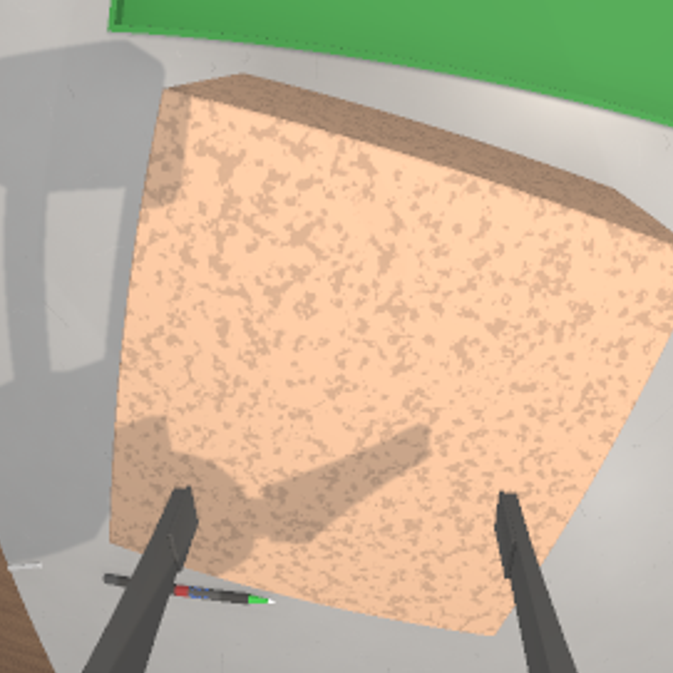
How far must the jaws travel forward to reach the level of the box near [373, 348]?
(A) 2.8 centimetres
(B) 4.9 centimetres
B
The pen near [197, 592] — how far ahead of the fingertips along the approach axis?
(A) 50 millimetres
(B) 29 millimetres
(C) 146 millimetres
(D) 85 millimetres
C
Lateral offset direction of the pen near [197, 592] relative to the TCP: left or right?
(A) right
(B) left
B
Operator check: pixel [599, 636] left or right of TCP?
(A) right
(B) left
A
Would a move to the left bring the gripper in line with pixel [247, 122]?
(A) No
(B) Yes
B
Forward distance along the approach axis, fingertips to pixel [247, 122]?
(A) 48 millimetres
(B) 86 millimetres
A
